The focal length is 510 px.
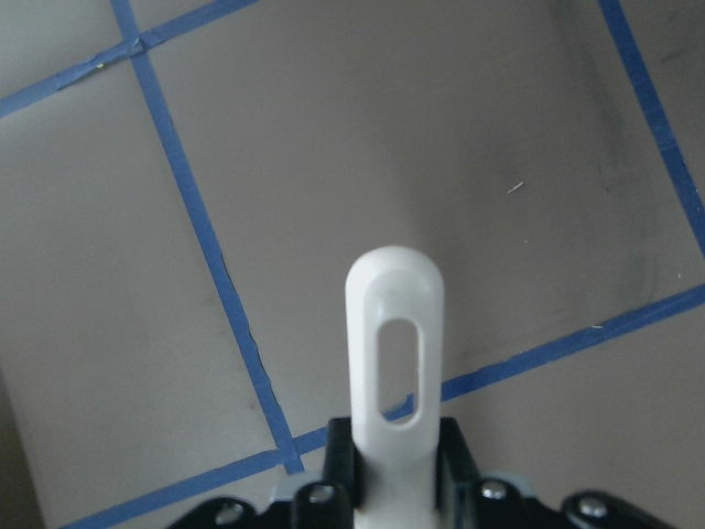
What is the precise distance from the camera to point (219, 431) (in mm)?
281

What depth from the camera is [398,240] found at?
27.3 cm

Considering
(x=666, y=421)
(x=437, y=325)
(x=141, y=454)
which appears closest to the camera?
(x=437, y=325)

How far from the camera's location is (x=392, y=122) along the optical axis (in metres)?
0.272

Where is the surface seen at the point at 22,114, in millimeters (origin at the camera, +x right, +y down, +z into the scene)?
(-188, -87, 289)

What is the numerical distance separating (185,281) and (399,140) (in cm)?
13.9

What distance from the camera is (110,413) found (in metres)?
0.286

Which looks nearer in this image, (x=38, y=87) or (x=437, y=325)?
(x=437, y=325)

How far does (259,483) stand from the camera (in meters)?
0.279

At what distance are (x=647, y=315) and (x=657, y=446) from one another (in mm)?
68

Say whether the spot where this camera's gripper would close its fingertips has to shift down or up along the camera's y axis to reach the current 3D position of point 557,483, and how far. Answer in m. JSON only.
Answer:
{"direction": "down", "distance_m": 0.056}

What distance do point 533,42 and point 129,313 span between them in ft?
0.860

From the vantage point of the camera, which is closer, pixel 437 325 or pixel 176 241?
pixel 437 325

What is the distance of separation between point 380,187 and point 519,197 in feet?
0.239

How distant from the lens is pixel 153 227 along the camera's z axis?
28.3 centimetres

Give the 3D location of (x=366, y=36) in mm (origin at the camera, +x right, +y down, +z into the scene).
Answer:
(7, -123, 273)

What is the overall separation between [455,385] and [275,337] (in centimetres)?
9.9

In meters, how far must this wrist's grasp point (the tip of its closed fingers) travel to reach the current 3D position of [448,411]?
0.119

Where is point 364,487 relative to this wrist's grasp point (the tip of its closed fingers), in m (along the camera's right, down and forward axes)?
(-0.009, 0.004, -0.019)

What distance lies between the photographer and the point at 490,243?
26.9cm

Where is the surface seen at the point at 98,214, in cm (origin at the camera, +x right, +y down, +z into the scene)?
(-14.3, -2.9, 28.6)

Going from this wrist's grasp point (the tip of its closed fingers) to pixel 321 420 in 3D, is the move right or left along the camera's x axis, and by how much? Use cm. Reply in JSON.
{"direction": "left", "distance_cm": 3.0}

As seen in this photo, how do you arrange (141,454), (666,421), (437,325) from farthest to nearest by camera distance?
(141,454) → (666,421) → (437,325)

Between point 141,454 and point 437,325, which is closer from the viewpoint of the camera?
point 437,325

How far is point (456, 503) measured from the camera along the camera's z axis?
125mm

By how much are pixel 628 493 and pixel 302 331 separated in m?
0.190

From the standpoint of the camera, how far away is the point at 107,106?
0.285m
